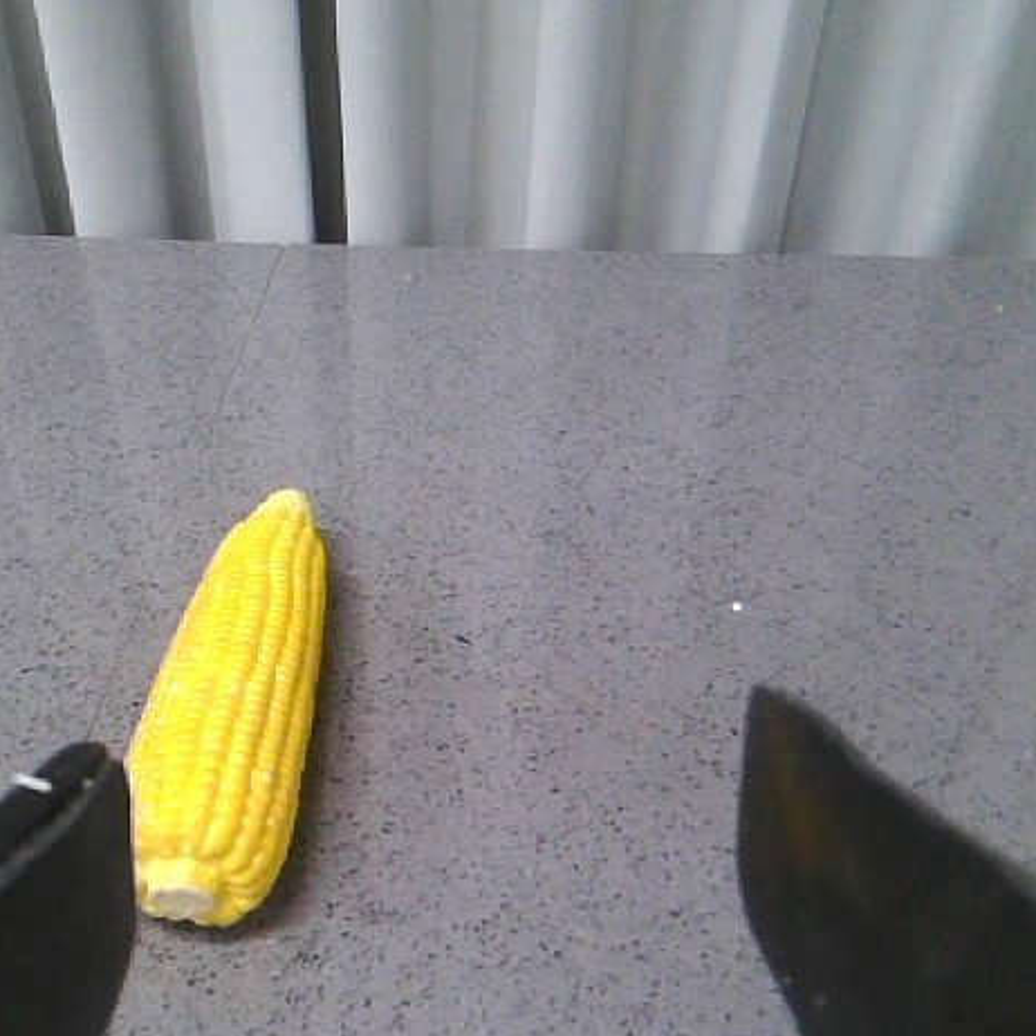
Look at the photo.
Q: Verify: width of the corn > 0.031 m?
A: Yes.
